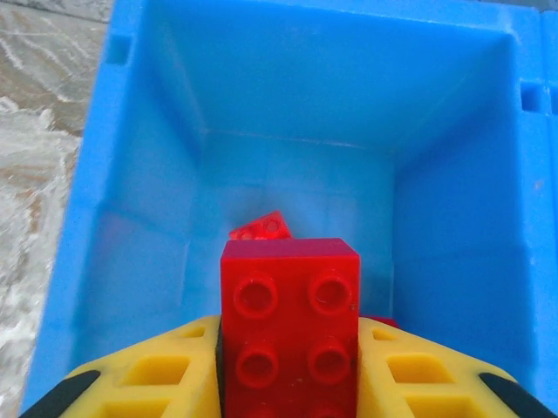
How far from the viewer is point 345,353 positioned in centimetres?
7.3

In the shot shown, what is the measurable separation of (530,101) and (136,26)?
13.8 cm

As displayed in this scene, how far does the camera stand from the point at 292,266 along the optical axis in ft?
0.239

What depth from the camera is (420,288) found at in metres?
0.171

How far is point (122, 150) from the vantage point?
111 millimetres

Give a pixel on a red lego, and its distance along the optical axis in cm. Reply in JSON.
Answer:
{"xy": [289, 287], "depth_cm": 7.3}

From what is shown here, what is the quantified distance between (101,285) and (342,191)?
0.490 ft

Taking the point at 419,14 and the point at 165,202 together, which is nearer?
the point at 419,14

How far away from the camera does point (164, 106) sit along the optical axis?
0.140 metres

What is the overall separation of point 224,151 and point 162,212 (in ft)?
0.243

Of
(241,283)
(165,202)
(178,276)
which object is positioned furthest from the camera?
(178,276)

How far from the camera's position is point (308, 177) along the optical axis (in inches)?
8.53

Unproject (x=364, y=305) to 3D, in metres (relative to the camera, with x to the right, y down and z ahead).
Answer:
(0.049, 0.057, 0.204)

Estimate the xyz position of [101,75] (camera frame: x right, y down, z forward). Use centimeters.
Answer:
(-5.9, -4.4, 11.1)

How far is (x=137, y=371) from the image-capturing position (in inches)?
2.57

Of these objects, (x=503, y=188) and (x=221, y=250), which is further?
(x=221, y=250)

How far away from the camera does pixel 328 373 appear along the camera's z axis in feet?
0.242

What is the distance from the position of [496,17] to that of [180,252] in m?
0.177
